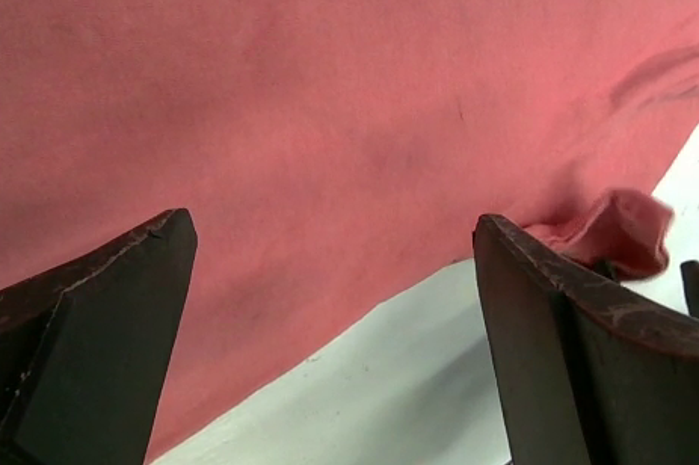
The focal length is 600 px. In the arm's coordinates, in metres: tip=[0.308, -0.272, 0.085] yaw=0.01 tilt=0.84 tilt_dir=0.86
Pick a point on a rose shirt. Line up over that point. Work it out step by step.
Rose shirt: at (258, 17)
Spot straight below the gripper: (225, 166)
Gap right in the image ≈ 0.013 m
Gap up in the image ≈ 0.049 m
Image right, in the arm's axes = (cos(yaw), sin(yaw)) = (cos(0.01), sin(0.01)) = (1.000, 0.010)
Image up, in the arm's axes = (-sin(yaw), cos(yaw)) = (-0.010, 1.000)
Move = gap right · image right + gap up · image up = 0.013 · (1.000, 0.010) + 0.049 · (-0.010, 1.000) = (0.013, 0.049) m
New position = tip + move = (0.308, -0.272) + (0.013, 0.049) = (0.321, -0.223) m
Length of the move = √(0.013² + 0.049²) = 0.051 m
Lined up already (within 0.02 m)? 0.051 ≥ 0.02, so no
